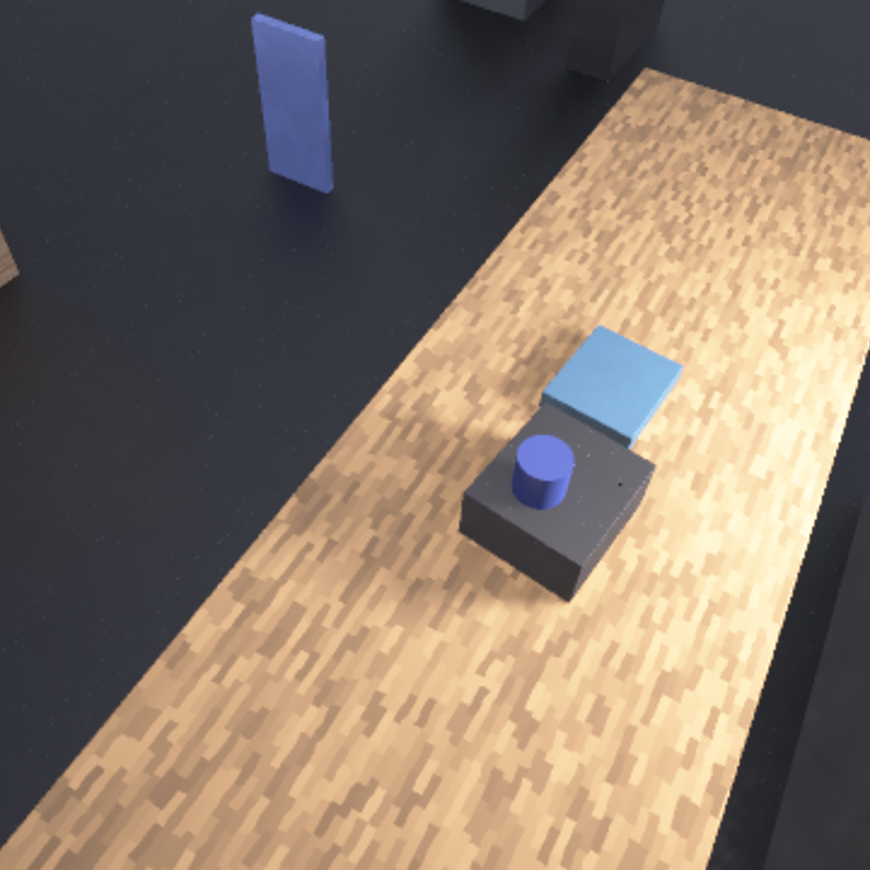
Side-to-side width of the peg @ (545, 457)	0.05 metres
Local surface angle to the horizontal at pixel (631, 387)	0 deg
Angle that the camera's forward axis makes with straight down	39 deg
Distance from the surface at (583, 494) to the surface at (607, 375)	0.22 metres
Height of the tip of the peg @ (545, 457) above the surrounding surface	0.05 metres
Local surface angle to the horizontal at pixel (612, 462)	0 deg
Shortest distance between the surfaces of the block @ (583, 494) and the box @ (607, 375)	0.05 metres
